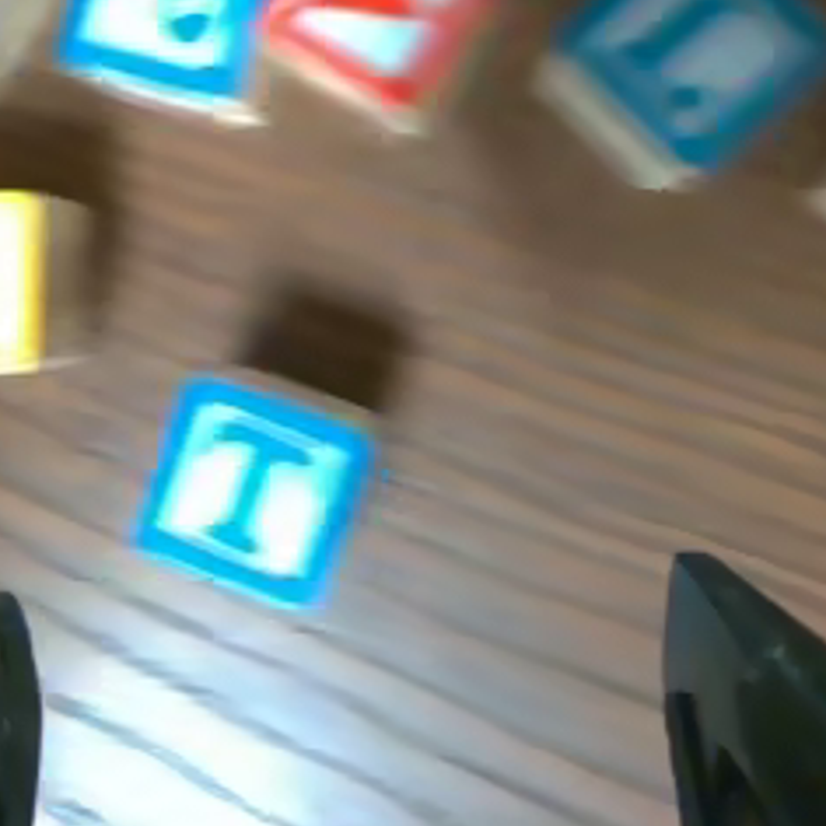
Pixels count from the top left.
Which side, right or left, should the arm veer to deliberately nudge the blue cube located at 267,449?
A. right B. left
B.
In a selfie-style mirrored version of this photo, is the blue cube located at 267,449 on the left side?
A. no B. yes
A.
